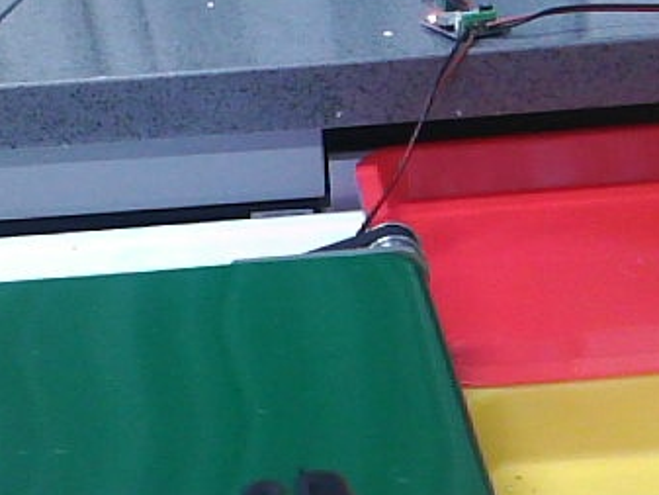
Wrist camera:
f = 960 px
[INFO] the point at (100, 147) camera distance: 22.4 inches.
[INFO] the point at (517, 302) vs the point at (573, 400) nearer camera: The point at (573, 400).
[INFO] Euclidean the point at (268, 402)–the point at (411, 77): 11.5 inches.
